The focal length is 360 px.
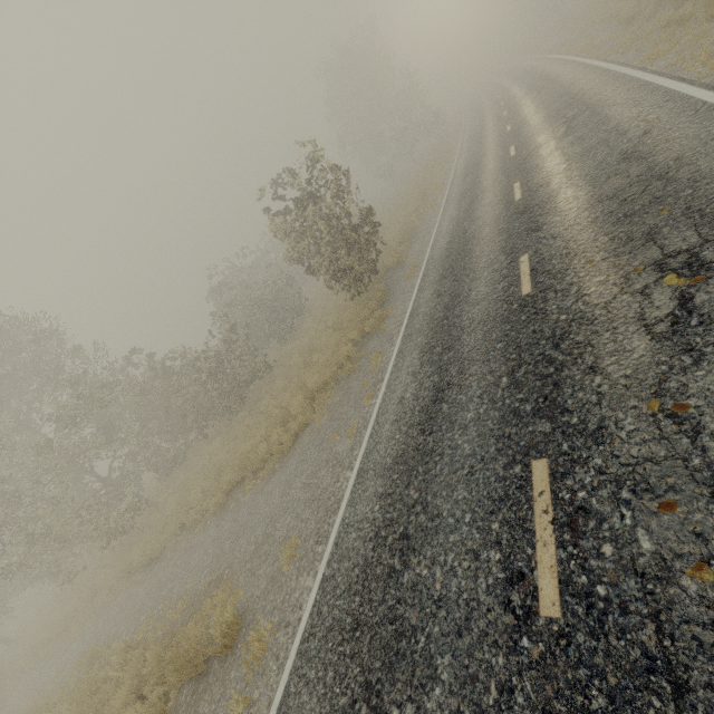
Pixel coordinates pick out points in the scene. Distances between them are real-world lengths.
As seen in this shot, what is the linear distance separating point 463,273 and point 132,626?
46.5 feet

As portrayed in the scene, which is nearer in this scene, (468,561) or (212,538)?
(468,561)

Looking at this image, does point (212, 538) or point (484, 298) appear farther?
point (212, 538)

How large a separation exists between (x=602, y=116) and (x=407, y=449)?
1055cm

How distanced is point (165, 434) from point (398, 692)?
20.2m

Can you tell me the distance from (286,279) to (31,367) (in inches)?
548

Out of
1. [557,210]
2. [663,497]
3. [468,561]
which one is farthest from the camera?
[557,210]

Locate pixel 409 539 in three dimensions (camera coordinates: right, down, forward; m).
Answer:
(0.68, 2.35, 4.59)

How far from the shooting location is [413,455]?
5719mm

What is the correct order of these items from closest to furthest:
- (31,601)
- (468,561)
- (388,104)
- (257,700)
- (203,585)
1. (468,561)
2. (257,700)
3. (203,585)
4. (31,601)
5. (388,104)

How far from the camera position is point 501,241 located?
880 cm

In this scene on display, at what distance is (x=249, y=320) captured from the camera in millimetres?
24766

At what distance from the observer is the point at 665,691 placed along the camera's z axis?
223 cm

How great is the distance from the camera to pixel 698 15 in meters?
9.97

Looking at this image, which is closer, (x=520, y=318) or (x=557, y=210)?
(x=520, y=318)

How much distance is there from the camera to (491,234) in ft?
31.5

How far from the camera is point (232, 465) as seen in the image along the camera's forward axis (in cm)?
1226

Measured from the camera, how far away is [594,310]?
491cm

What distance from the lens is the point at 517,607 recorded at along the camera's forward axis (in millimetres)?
3143

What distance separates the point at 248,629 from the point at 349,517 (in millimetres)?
2746

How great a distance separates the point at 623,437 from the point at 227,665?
274 inches

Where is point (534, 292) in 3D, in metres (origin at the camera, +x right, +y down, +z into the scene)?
(3.10, -1.12, 6.23)

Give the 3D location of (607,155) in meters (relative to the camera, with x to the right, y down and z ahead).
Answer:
(5.50, -4.42, 7.84)
